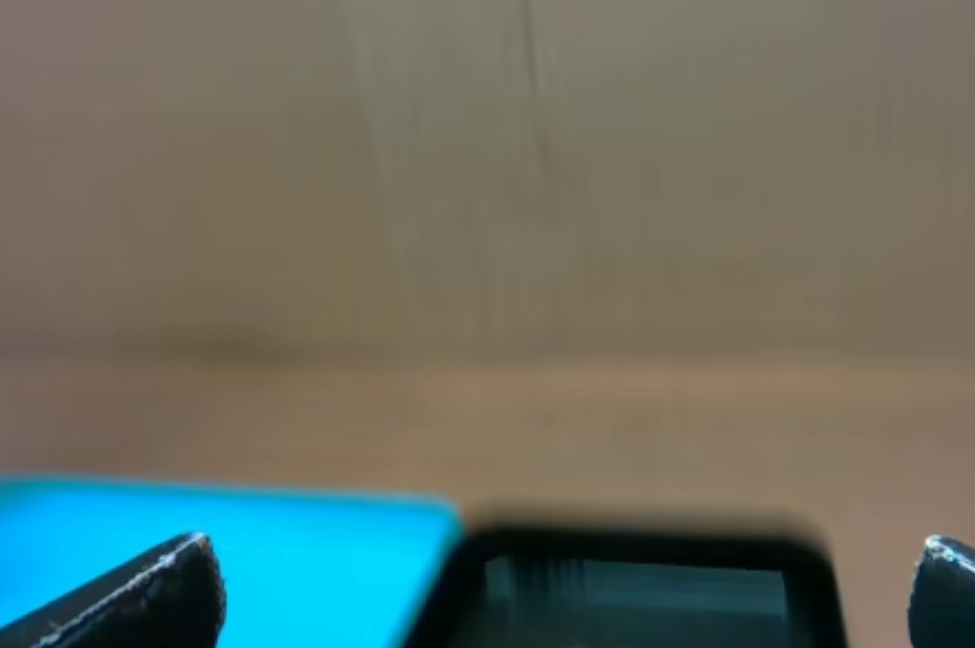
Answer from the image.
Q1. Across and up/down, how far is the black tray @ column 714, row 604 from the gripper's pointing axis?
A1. 75 millimeters to the right and 214 millimeters down

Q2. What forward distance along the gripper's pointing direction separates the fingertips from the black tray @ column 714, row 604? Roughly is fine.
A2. 196 millimeters

